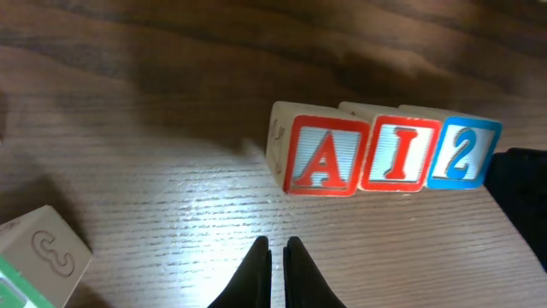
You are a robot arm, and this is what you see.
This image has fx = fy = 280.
1. Find the real distance, not the image one, between point (62,91) and the block near (320,160).
9 centimeters
2. Find the real distance, not the image one, between point (20,233) and point (375,88).
15 centimeters
3. Find the real distance, not the image one, between point (179,253) and point (23,84).
9 centimeters
4. Find the real distance, not the image one, between point (455,249) and point (302,192).
14 centimeters
5. What's the camera's distance to the block near (320,160)?
10 centimeters
6. Of point (179,253) and point (302,192), which is a longer way from the camera?
point (179,253)
7. Point (23,84) — depth?
9 centimeters
8. Which is the closer of the two, point (455,249) or point (375,88)?
point (375,88)
